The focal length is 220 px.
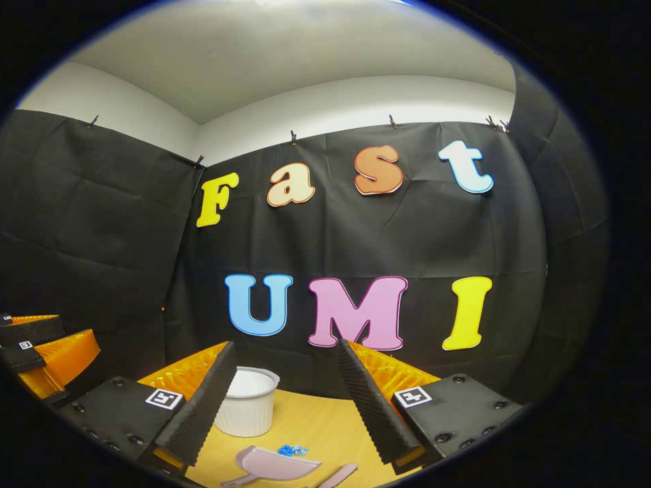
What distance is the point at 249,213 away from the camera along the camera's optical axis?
3.249 feet

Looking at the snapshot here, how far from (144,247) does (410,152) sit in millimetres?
1409

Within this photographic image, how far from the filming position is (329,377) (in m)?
0.70

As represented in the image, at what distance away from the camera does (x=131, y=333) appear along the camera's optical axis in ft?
2.19

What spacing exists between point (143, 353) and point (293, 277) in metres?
0.96

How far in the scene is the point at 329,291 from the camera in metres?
0.79

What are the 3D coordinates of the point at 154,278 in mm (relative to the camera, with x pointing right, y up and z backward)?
(-903, -209, -883)

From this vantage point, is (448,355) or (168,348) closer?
(448,355)

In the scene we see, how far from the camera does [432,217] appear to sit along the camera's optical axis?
75.6cm

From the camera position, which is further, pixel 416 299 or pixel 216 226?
pixel 216 226

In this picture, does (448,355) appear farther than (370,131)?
No

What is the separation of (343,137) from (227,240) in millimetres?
823

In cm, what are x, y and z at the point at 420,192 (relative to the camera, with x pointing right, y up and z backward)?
(38.5, 23.1, -79.1)

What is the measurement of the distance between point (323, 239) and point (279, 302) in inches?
13.32

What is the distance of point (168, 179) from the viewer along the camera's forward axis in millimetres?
1013

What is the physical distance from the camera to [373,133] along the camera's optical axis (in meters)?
0.92

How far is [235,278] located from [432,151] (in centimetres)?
111.8

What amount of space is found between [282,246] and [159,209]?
789mm

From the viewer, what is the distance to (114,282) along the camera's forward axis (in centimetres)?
66.7

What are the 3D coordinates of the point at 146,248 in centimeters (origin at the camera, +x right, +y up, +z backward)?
(-93.2, -2.1, -85.7)

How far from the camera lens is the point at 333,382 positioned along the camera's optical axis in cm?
69.4
